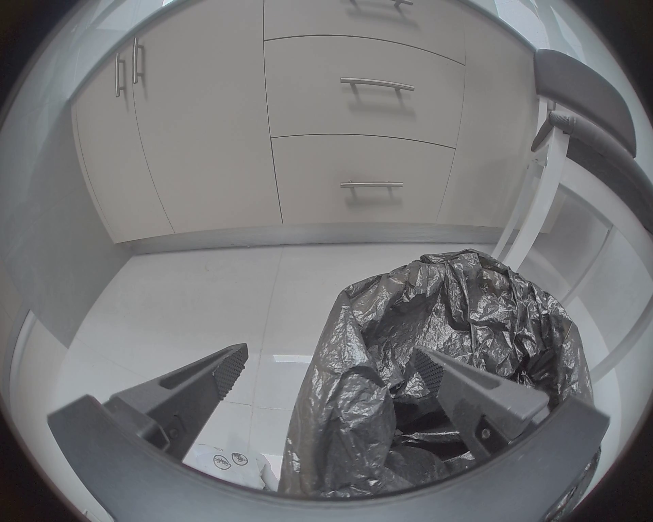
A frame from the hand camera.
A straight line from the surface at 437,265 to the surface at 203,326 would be 45.8 centimeters long.
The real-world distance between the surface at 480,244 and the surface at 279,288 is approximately 79.6 centimeters.
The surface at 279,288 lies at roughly 43.9 centimeters from the camera.
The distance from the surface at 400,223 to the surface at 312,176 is 27.8 centimeters.
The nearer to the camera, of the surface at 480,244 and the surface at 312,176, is the surface at 312,176.
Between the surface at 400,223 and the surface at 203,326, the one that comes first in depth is the surface at 203,326.
